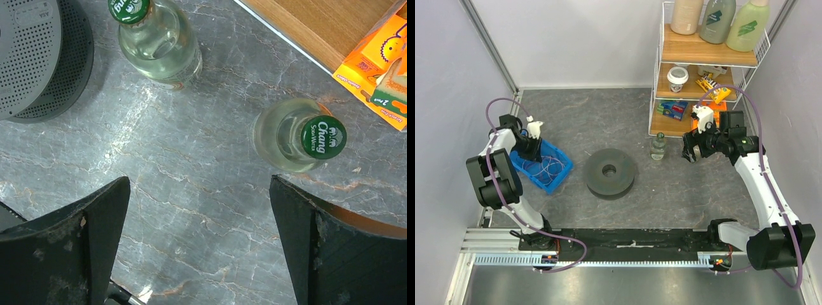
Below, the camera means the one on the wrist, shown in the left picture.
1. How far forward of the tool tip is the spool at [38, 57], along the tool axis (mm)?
172 mm from the fingertips.
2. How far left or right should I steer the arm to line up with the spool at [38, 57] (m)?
0.174 m to the left, roughly.
